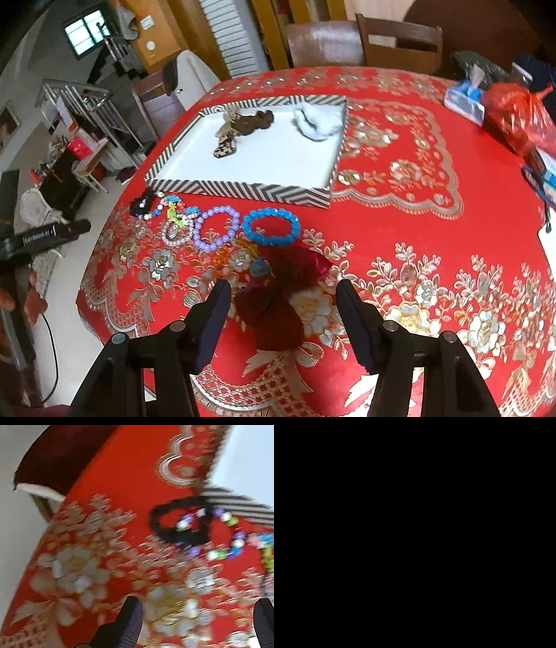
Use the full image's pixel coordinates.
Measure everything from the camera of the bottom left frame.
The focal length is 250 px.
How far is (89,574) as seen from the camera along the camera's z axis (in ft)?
0.788

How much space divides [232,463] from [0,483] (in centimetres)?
145.2

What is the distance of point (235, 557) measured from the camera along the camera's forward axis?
23.5 cm

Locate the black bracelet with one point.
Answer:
[182,523]

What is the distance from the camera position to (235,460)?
0.295 meters

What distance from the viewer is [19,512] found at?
3.992 feet

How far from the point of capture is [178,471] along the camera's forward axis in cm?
29.4

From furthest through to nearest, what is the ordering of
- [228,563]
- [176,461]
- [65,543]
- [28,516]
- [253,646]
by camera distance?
[28,516]
[176,461]
[65,543]
[228,563]
[253,646]

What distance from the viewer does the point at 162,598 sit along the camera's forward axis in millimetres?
224

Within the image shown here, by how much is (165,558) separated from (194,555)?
0.029 m

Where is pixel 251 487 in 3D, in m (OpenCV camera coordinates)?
(0.136, -0.062, 0.274)

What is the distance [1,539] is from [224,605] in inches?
48.26

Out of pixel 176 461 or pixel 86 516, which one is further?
pixel 176 461

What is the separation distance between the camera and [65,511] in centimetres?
27.7

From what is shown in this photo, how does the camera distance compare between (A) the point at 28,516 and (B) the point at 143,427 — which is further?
(A) the point at 28,516

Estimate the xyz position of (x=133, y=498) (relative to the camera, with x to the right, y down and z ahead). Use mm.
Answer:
(-4, -43, 279)

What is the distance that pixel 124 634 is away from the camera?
0.092 meters

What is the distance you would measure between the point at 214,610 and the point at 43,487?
2.154 feet
